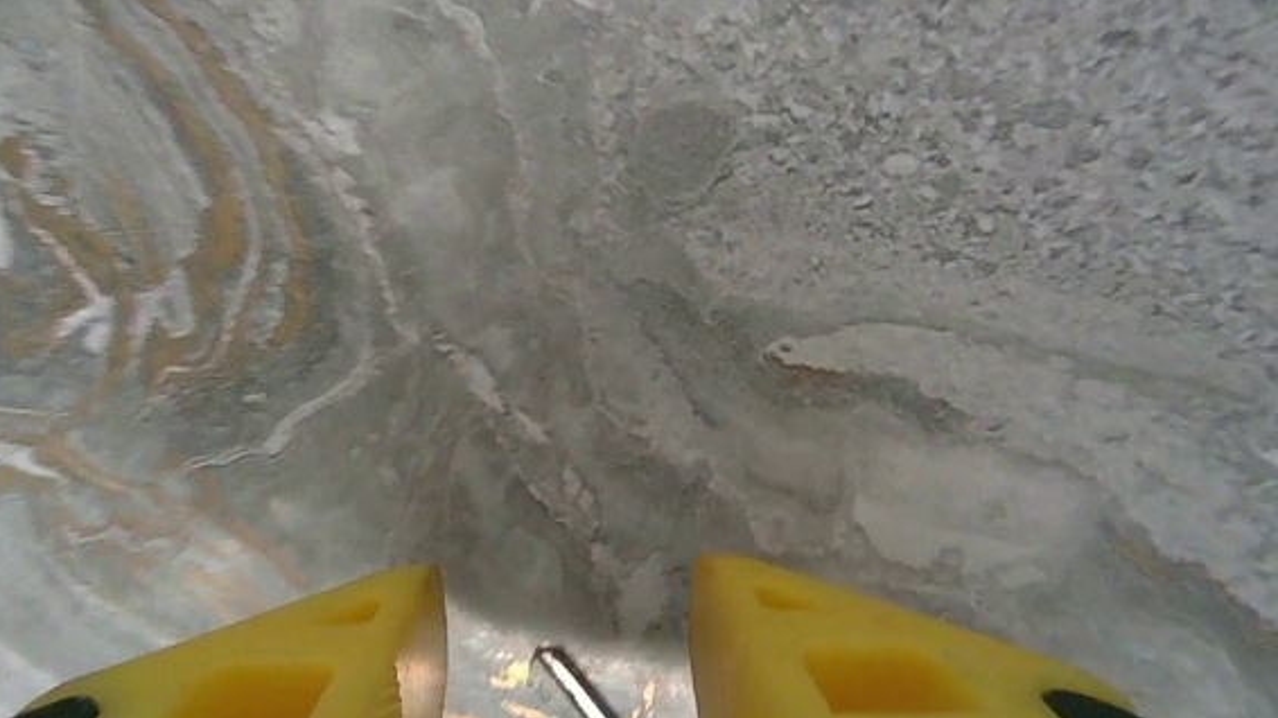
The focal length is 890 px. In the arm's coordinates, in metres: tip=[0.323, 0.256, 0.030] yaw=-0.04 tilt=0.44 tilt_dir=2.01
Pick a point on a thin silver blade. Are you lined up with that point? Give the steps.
Thin silver blade: at (592, 707)
Going straight down, the gripper lands at: (588, 562)
Offset right in the picture ≈ 0.000 m
Offset up in the picture ≈ -0.018 m
Picture right, in the arm's axes = (cos(yaw), sin(yaw)) = (cos(-0.04), sin(-0.04)) = (0.999, -0.040)
Picture up, in the arm's axes = (-sin(yaw), cos(yaw)) = (0.040, 0.999)
Move = offset right · picture right + offset up · picture up = 0.000 · (0.999, -0.040) + (-0.018) · (0.040, 0.999) = (-0.001, -0.018) m
Target = tip + move = (0.323, 0.256) + (-0.001, -0.018) = (0.322, 0.238) m
Distance to move = √((-0.001)² + (-0.018)²) = 0.018 m
Lined up (within 0.02 m)? 0.018 < 0.02, so yes
